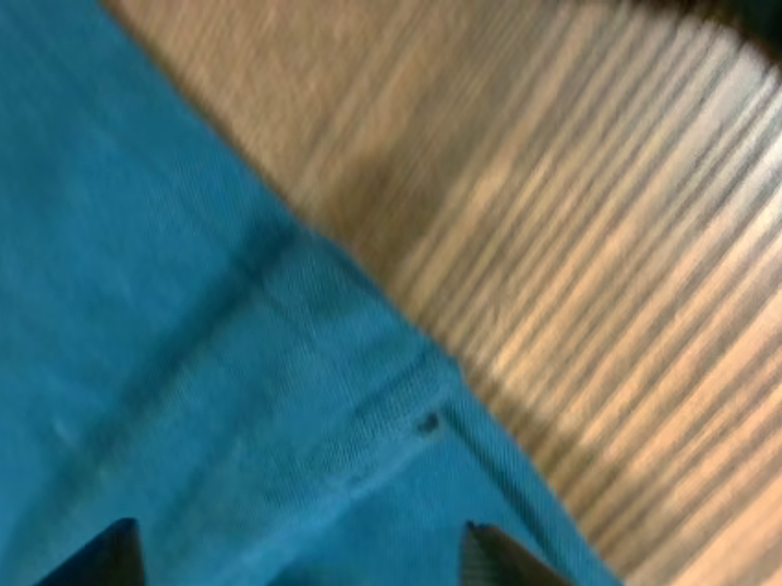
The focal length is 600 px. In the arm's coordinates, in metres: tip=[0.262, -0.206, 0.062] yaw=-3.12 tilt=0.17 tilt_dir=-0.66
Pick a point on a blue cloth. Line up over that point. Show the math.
Blue cloth: pixel (59, 343)
Going straight down, the gripper lands at: (351, 372)
Error right in the picture ≈ -0.085 m
Error up in the picture ≈ 0.003 m
Picture right, in the arm's axes = (cos(yaw), sin(yaw)) = (cos(-3.12), sin(-3.12)) = (-1.000, -0.022)
Picture up, in the arm's axes = (-sin(yaw), cos(yaw)) = (0.022, -1.000)
Move = error right · picture right + error up · picture up = -0.085 · (-1.000, -0.022) + 0.003 · (0.022, -1.000) = (0.085, -0.001) m
New position = tip + move = (0.262, -0.206) + (0.085, -0.001) = (0.347, -0.207) m
Distance to move = √(0.085² + (-0.001)²) = 0.085 m
Already lined up (within 0.02 m)? 0.085 ≥ 0.02, so no
